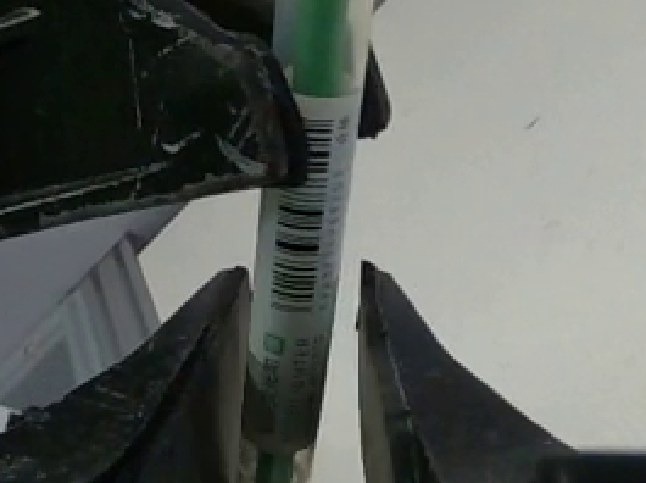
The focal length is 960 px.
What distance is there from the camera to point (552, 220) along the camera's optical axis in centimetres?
56.7

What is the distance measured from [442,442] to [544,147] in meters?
0.536

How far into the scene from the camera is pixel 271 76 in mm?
97

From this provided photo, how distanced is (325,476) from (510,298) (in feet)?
0.509

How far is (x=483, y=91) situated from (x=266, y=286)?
564 mm

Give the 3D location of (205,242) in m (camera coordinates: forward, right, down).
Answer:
(0.779, -0.094, 0.000)

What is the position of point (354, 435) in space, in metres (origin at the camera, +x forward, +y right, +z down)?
(0.590, 0.019, 0.116)

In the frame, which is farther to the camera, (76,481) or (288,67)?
(288,67)

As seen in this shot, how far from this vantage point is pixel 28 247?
32.55 inches

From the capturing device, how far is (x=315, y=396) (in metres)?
0.123

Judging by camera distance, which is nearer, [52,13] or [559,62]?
[52,13]

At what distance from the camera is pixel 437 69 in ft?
2.279

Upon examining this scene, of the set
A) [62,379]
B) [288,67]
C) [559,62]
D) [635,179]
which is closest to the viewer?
[288,67]

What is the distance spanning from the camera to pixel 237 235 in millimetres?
755

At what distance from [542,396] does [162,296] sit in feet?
1.201

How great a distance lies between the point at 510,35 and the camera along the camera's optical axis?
0.661 metres

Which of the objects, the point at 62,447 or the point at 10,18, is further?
the point at 10,18

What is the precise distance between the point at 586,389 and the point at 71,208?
43.0 cm

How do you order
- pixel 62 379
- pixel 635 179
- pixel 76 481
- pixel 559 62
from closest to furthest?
1. pixel 76 481
2. pixel 635 179
3. pixel 559 62
4. pixel 62 379

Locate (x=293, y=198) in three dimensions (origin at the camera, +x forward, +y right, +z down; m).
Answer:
(0.104, -0.003, -0.005)

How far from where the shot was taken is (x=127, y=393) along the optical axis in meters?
0.094

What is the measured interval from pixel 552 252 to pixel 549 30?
17.1 centimetres

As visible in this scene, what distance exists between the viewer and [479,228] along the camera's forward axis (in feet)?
1.971
